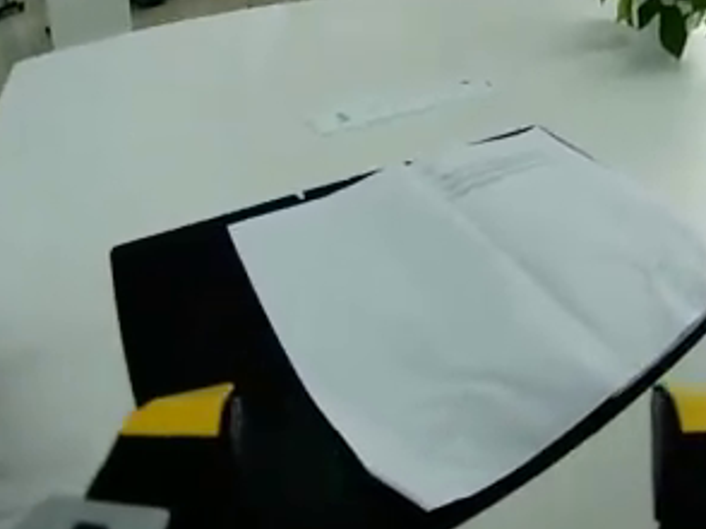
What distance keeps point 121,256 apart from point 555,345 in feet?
1.164

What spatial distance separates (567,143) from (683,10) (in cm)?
46.2

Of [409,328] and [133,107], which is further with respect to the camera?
[133,107]

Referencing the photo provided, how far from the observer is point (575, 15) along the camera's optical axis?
3.294ft

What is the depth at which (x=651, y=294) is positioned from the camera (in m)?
0.342

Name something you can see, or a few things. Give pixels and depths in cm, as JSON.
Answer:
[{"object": "folder", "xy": [464, 282], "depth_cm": 37.6}]

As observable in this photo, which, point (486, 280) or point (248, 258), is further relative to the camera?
point (248, 258)

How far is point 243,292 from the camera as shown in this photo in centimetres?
38.5

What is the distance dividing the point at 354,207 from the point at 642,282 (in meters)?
0.255

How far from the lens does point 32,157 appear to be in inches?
21.33

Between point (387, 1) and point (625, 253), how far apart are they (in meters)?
0.895

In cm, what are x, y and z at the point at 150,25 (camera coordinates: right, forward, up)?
(-166.8, 343.0, 174.5)

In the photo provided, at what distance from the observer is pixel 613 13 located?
106.3cm

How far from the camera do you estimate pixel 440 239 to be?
413 mm

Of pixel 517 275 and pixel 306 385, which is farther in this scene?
pixel 517 275

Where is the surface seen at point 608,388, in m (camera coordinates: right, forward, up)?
(0.159, 0.292, -0.087)

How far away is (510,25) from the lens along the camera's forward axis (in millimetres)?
911

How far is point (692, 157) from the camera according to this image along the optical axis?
512mm
